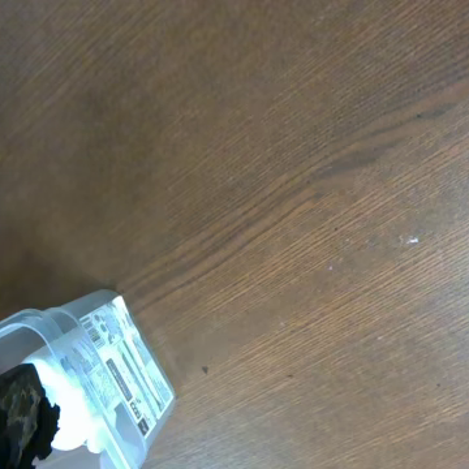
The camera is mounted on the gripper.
In the pointing direction, the distance still to close between the jaws and the container at (80, 339) is 14.3 centimetres.
The left/right displacement of the container at (80, 339) relative to the tool tip is 10.6 centimetres to the left.
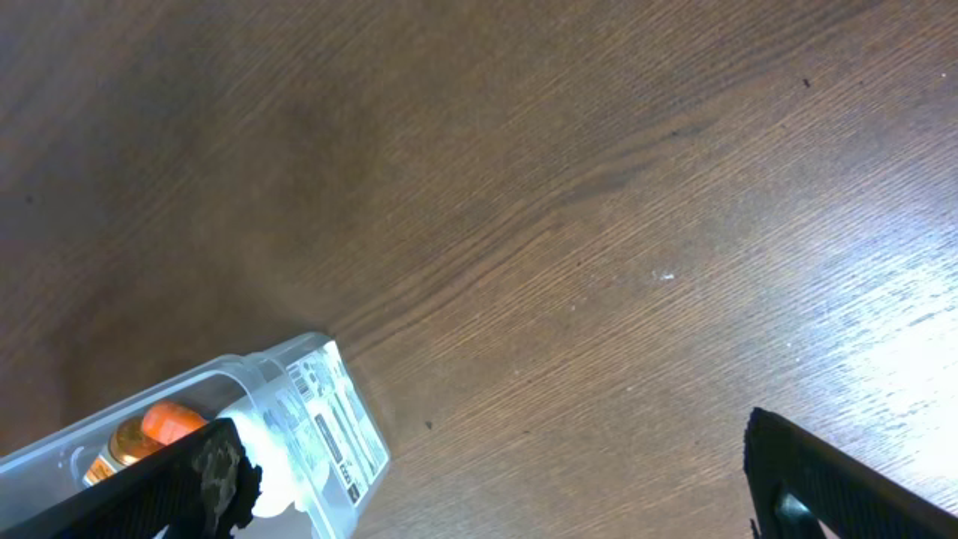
In the pointing direction, the distance still to close between the jaws and the container at (288, 382) is 14.8 centimetres.
The left/right displacement of the container at (288, 382) relative to the tool tip is 10.6 centimetres to the left.
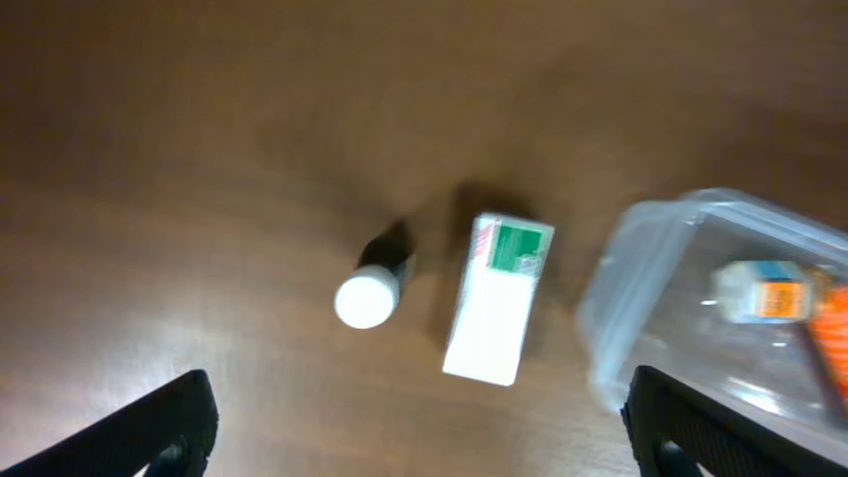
In the pointing direction, the distance still to close between the jaws and the green-and-white cardboard box at (510, 240) is 19.5 centimetres.
The left/right displacement of the white cap at (369, 292) relative to the tool tip is 2.9 centimetres to the left.
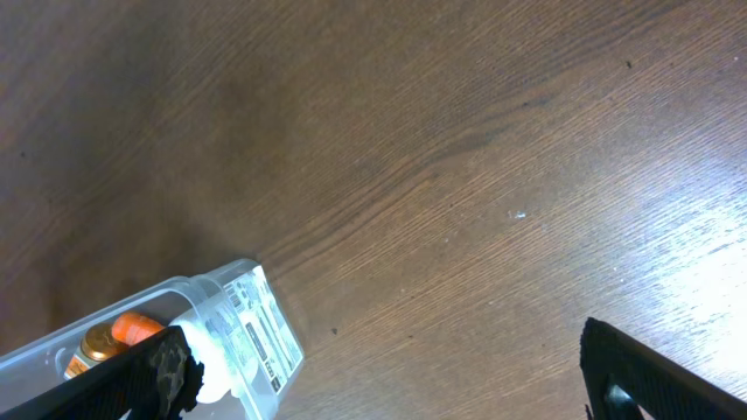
In the pointing direction, the distance still to close between the jaws and the container at (229, 296) is 15.2 centimetres.
The left/right displacement of the container at (229, 296) relative to the tool tip is 10.4 centimetres to the left.
